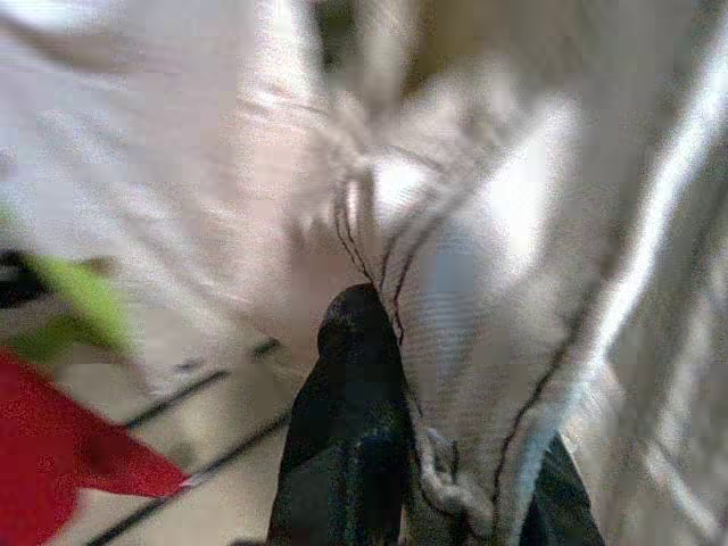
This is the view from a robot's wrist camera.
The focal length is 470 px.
Input: Give me the range from the camera to the spot at (381, 222).
A: 38 millimeters
B: 76 millimeters
Output: B
Input: Hey, which is nearer the camera, the spot at (220, 425) or the spot at (494, 321)?
A: the spot at (494, 321)
B: the spot at (220, 425)
Output: A
Input: How far back from the lens is the spot at (237, 419)?
A: 820 millimeters
B: 461 millimeters
Output: A
Input: Is it more than 200 millimeters from the camera to the spot at (438, 307)?
A: No
B: Yes
Output: A
Input: What is the distance between the camera and the spot at (243, 429)?
A: 813 millimeters
B: 1688 millimeters
Output: A
Input: So is the spot at (213, 402) further from the camera than 400 millimeters, would you say?
A: No
B: Yes
Output: B
